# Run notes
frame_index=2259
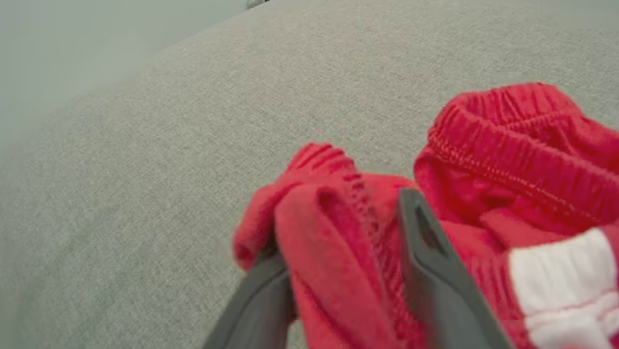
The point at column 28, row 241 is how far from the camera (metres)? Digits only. 0.281
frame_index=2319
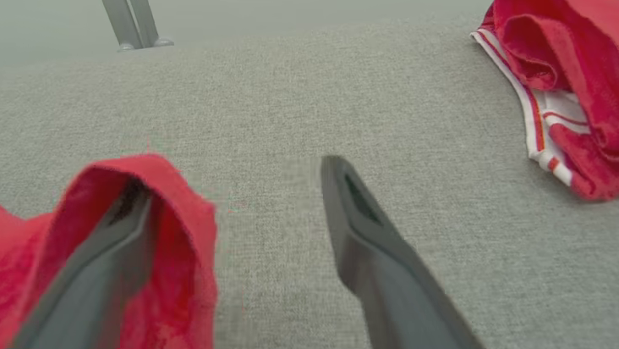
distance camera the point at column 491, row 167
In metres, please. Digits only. 0.240
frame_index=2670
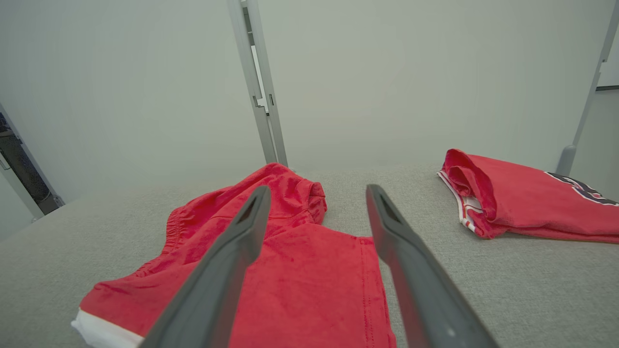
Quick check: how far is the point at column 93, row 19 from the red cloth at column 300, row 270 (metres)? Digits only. 0.977
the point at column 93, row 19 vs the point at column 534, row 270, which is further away point at column 93, row 19
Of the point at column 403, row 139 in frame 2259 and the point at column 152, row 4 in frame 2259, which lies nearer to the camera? point at column 403, row 139 in frame 2259
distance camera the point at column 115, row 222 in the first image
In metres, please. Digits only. 0.260
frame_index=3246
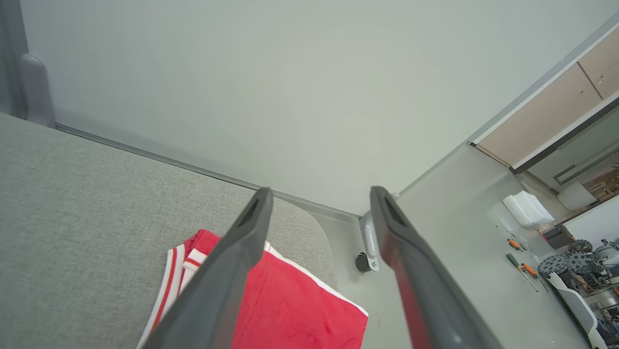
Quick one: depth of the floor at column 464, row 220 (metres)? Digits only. 1.782
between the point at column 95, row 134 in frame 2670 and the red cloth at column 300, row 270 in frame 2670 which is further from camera point at column 95, row 134 in frame 2670
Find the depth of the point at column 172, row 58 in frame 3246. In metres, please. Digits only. 0.461
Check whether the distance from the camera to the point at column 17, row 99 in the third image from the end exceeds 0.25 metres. Yep.
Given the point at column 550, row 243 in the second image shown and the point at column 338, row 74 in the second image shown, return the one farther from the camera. point at column 338, row 74 in the second image shown
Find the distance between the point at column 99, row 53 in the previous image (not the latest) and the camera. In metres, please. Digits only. 0.743
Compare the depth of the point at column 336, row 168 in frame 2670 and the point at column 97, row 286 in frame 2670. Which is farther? point at column 336, row 168 in frame 2670
